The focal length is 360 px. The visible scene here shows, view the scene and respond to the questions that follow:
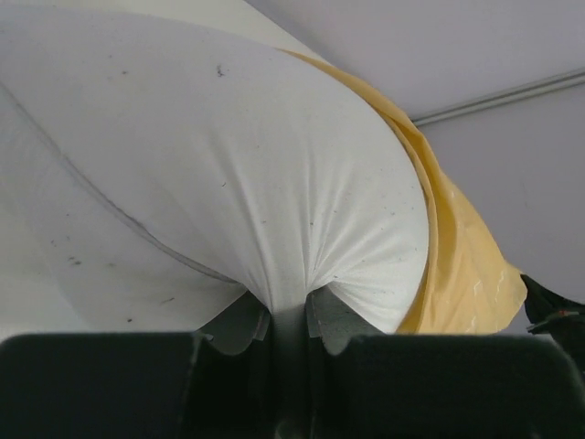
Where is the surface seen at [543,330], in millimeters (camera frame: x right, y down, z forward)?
(443, 187, 631)

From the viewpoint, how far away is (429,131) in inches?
41.79

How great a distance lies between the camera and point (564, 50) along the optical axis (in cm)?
73.5

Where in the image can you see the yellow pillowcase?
[458, 273]

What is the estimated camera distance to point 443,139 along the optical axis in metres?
1.030

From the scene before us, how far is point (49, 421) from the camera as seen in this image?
30 millimetres

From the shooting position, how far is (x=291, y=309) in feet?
0.323

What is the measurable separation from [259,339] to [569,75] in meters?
1.058

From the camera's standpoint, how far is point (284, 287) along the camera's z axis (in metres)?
0.101

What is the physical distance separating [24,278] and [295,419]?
0.387 m

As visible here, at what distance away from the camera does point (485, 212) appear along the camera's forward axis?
3.039 feet

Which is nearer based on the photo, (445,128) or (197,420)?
(197,420)

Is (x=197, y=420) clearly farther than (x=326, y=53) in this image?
No

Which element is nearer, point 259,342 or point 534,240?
point 259,342

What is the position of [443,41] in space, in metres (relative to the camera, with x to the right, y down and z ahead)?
(0.301, -0.370, 0.716)

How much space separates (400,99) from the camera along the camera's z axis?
949 mm

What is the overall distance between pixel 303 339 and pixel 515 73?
965 mm

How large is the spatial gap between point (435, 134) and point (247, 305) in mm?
1082
